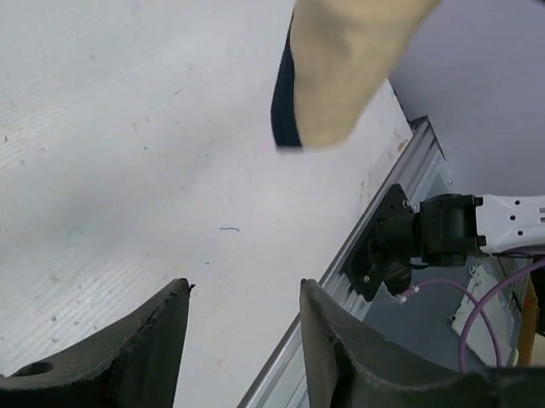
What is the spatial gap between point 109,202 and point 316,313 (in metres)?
0.267

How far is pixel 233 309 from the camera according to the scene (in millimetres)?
400

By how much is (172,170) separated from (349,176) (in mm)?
282

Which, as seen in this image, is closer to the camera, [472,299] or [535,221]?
[535,221]

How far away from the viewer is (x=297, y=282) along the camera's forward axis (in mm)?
469

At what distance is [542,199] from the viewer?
41.8 centimetres

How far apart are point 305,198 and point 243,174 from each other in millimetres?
100

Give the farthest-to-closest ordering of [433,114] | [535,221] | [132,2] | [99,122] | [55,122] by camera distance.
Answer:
[433,114]
[535,221]
[132,2]
[99,122]
[55,122]

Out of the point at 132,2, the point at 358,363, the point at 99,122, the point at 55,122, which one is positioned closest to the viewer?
the point at 358,363

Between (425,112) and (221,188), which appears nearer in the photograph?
(221,188)

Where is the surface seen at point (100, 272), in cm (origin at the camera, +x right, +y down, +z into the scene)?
(-13.6, 5.4, 31.4)

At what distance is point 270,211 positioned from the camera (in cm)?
45.5

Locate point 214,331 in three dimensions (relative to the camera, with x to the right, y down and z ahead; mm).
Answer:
(-56, 122, 379)

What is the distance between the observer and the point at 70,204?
0.307m

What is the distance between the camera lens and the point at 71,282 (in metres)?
0.298

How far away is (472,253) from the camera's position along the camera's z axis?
0.476 meters

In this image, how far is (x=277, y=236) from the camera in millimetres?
456

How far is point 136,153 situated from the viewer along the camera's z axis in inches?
13.89

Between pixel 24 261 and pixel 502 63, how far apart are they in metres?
0.703

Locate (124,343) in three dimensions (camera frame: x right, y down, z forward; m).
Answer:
(-0.032, 0.030, 0.085)

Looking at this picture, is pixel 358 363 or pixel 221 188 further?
pixel 221 188

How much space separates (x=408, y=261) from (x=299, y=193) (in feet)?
0.628

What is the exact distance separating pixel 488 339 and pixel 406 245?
16.31 inches
